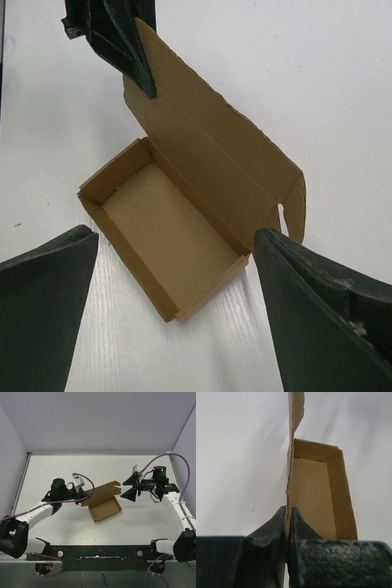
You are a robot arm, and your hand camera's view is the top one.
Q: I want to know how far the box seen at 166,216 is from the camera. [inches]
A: 15.8 inches
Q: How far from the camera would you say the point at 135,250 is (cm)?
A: 38.5 centimeters
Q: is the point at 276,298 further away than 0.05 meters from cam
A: yes
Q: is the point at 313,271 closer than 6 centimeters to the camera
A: no
